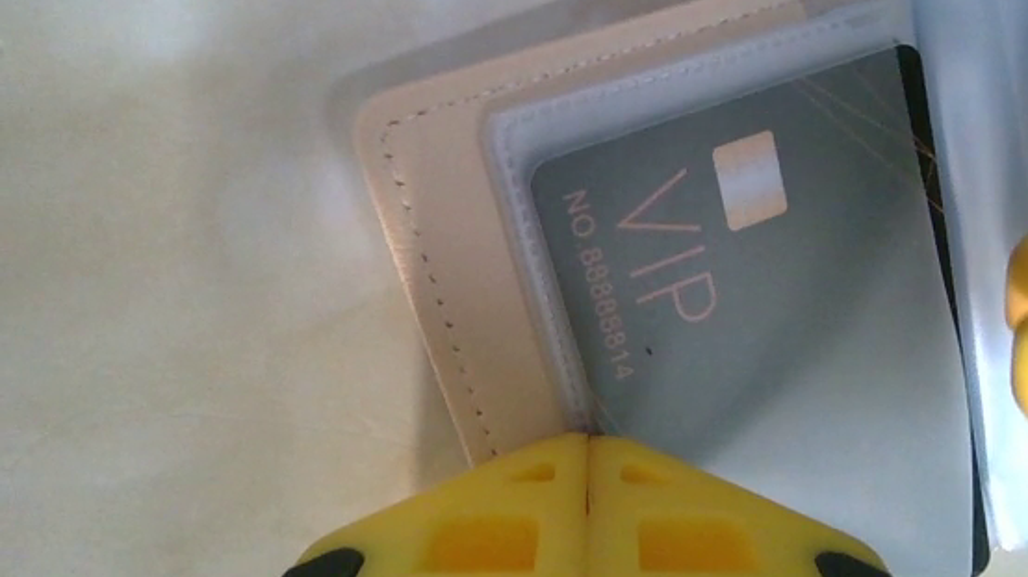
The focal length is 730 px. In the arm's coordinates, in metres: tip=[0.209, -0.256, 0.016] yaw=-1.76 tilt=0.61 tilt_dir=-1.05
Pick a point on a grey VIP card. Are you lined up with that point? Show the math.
Grey VIP card: at (745, 243)
Where the gripper would land, going straight down: (570, 460)
Error right in the image ≈ 0.023 m
Error up in the image ≈ 0.029 m
Image right, in the arm's axes = (cos(yaw), sin(yaw)) = (cos(-1.76), sin(-1.76)) = (-0.188, -0.982)
Image up, in the arm's axes = (-sin(yaw), cos(yaw)) = (0.982, -0.188)
Move = error right * image right + error up * image up = 0.023 * (-0.188, -0.982) + 0.029 * (0.982, -0.188) = (0.024, -0.028) m
Goal = tip + move = (0.209, -0.256) + (0.024, -0.028) = (0.233, -0.284) m
Length of the move = sqrt(0.024^2 + (-0.028)^2) = 0.037 m
Lined up (within 0.02 m)? 0.037 >= 0.02, so no
